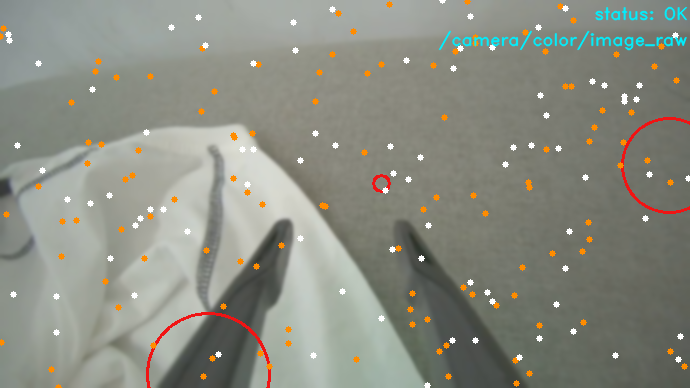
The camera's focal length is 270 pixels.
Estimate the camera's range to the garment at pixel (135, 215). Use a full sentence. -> Seen from the camera, the garment at pixel (135, 215) lies at a depth of 178 millimeters.
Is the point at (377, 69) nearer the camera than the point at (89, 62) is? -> Yes.
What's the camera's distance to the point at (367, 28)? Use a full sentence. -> The picture puts the point at (367, 28) at a depth of 367 millimeters.
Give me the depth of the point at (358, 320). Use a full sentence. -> Along the camera's viewing axis, the point at (358, 320) is 130 millimeters out.
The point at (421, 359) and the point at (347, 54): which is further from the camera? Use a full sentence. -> Of the point at (421, 359) and the point at (347, 54), the one farther from the camera is the point at (347, 54).
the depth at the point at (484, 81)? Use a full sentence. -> The distance from the camera to the point at (484, 81) is 210 millimeters.
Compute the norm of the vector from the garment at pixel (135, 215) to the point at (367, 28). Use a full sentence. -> The estimated distance from the point at (367, 28) to the garment at pixel (135, 215) is 356 millimeters.
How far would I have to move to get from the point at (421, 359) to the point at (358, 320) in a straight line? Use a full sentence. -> The vector from the point at (421, 359) to the point at (358, 320) has a length of 34 millimeters.
